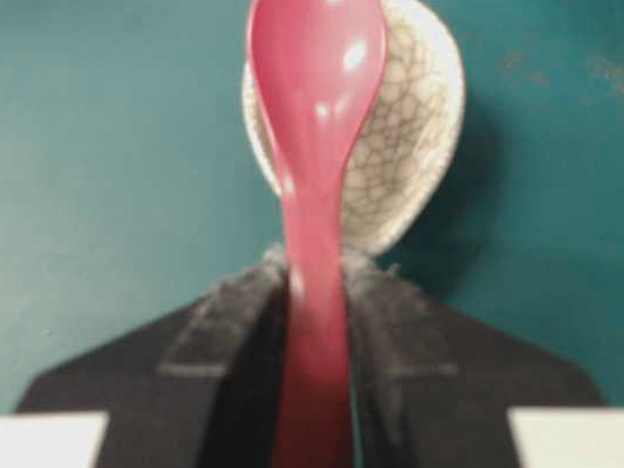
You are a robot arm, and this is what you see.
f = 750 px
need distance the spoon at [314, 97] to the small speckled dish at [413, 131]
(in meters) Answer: ~0.057 m
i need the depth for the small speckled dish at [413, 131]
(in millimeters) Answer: ~228 mm
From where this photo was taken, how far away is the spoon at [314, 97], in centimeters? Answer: ~18.0 cm
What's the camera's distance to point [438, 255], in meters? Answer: ~0.221 m
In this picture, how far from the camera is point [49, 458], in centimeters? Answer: ~8.1 cm
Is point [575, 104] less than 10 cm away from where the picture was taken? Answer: no
